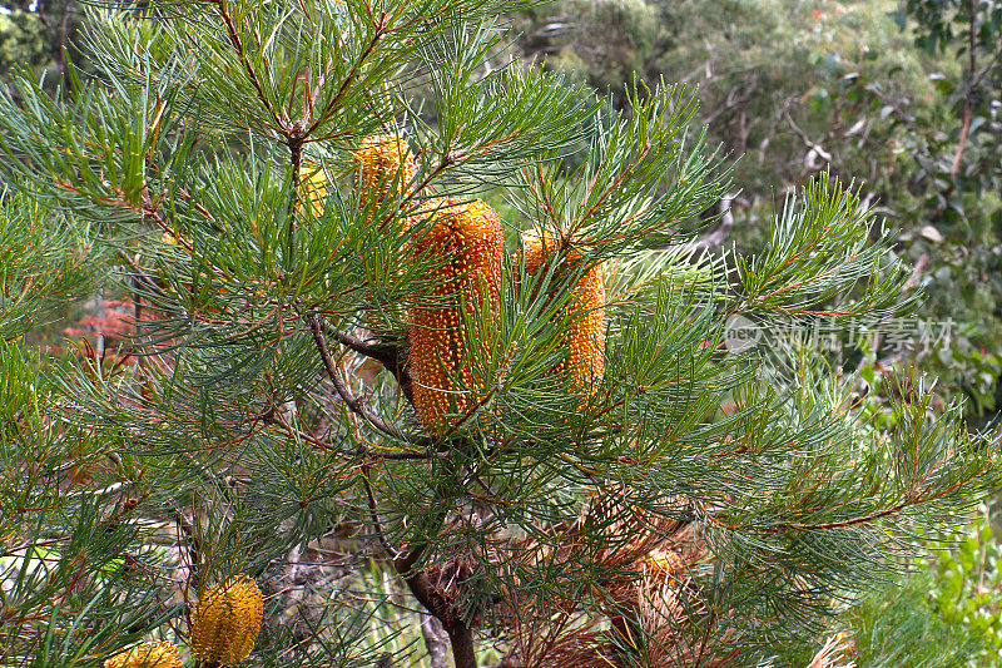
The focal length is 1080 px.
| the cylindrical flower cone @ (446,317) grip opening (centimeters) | 5.7 |
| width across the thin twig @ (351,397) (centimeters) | 0.9 |
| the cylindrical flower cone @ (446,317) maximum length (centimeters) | 16.0 |
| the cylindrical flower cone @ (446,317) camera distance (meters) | 0.743 |
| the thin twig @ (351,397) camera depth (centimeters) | 81.8 |
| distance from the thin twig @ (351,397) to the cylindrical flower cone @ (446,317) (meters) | 0.122 |
